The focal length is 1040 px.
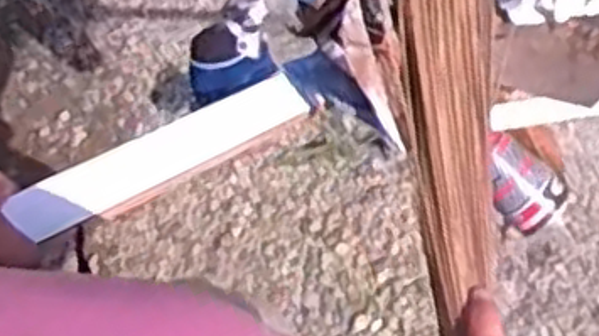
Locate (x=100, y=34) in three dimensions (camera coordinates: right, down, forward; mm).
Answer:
(-313, -210, 1662)

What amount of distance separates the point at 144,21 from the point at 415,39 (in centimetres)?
100.4

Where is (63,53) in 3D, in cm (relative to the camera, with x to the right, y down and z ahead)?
(-37.0, -18.0, 166.1)

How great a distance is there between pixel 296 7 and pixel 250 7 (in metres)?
0.048

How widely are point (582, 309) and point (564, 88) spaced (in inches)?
33.65

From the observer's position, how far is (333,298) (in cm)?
151.0

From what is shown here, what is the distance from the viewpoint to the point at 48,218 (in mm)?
649

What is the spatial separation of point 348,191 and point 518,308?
0.301m

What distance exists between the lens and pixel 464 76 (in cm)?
71.5

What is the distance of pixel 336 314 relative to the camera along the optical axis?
150.1 cm

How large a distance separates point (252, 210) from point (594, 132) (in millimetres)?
538

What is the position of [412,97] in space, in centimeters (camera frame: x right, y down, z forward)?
(7.8, -4.9, 71.1)

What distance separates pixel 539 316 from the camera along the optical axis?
149.3cm

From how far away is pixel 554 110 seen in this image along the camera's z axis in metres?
0.765

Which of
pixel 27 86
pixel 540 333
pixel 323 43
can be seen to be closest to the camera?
pixel 323 43

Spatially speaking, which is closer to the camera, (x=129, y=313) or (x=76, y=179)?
(x=129, y=313)

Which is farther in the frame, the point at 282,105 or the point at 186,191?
the point at 186,191

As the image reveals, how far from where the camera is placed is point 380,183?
1550 mm

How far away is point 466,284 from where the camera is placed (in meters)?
0.653

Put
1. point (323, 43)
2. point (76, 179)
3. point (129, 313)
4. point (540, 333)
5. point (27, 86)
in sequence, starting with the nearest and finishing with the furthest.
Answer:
point (129, 313) < point (76, 179) < point (323, 43) < point (540, 333) < point (27, 86)

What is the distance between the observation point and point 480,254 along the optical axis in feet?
2.191

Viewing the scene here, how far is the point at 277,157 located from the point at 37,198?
936 mm

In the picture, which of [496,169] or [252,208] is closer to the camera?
[496,169]
